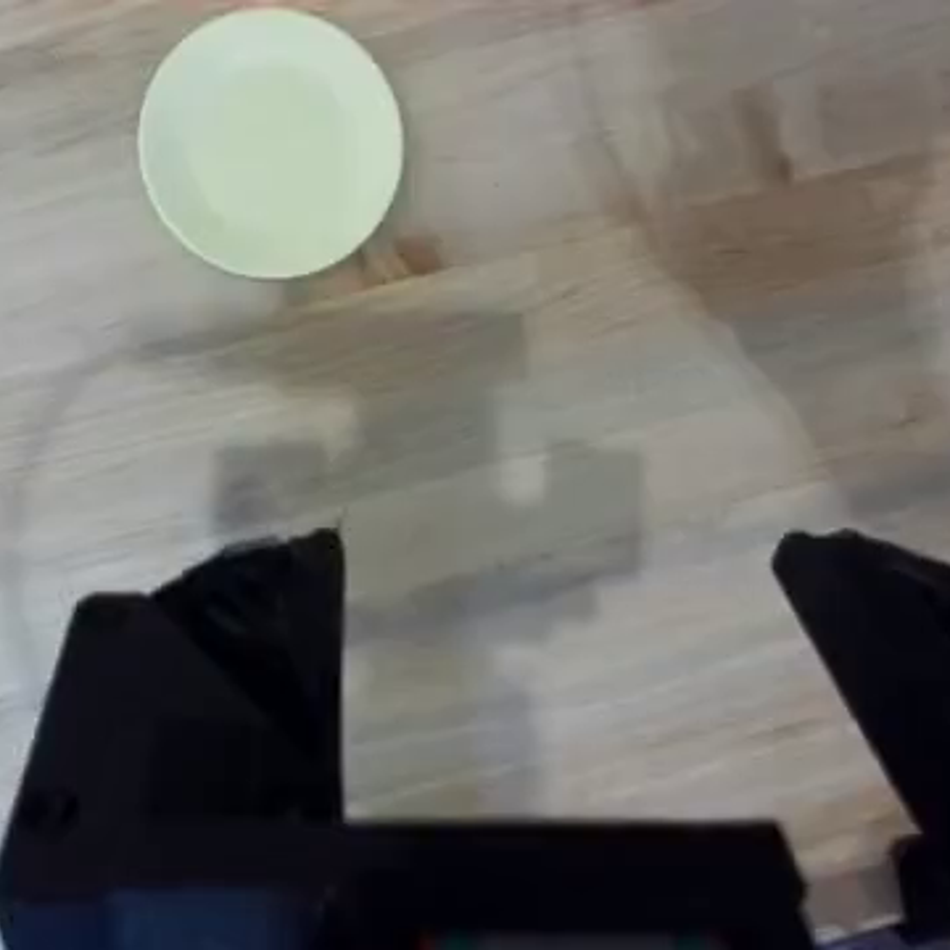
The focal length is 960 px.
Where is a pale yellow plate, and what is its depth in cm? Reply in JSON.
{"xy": [273, 141], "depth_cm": 42.3}
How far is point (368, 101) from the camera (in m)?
0.420
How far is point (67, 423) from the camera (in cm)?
43.2
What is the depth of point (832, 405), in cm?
44.7
